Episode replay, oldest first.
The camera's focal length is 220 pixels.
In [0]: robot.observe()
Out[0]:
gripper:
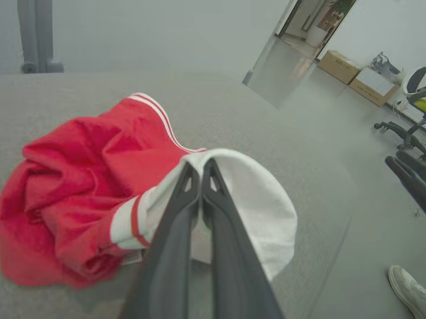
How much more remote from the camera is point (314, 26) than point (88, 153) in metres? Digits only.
3.284

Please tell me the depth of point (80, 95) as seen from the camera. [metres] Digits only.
0.261

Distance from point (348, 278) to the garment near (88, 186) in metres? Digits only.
0.876

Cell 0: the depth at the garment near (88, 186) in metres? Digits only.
0.166

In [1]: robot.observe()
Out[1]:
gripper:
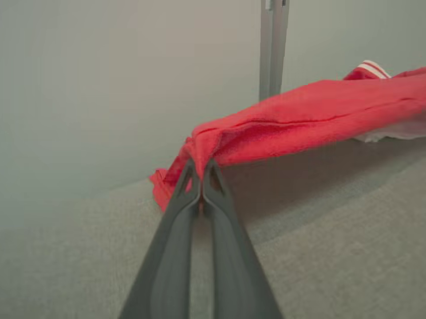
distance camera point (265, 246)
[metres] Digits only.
0.140

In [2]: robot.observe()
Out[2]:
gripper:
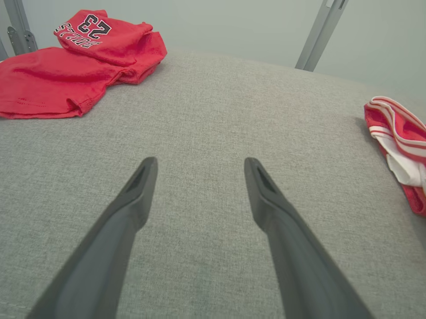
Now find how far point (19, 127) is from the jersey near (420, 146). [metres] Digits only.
0.404

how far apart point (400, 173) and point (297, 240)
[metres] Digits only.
0.242

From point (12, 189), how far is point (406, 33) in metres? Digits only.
0.990

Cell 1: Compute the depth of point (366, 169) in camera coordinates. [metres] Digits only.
0.181

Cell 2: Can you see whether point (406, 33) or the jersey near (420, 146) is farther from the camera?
point (406, 33)

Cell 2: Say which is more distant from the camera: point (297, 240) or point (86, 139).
point (86, 139)

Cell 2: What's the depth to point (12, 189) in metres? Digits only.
0.156

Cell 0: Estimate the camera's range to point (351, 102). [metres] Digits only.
2.452

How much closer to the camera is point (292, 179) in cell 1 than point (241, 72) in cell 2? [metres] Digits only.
0.179

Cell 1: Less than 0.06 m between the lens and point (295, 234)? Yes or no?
no

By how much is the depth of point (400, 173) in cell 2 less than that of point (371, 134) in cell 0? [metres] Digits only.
1.758

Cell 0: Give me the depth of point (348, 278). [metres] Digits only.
0.745

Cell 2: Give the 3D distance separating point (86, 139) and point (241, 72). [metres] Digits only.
0.262

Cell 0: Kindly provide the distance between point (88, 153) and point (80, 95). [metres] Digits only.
0.139

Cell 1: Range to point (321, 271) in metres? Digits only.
0.128

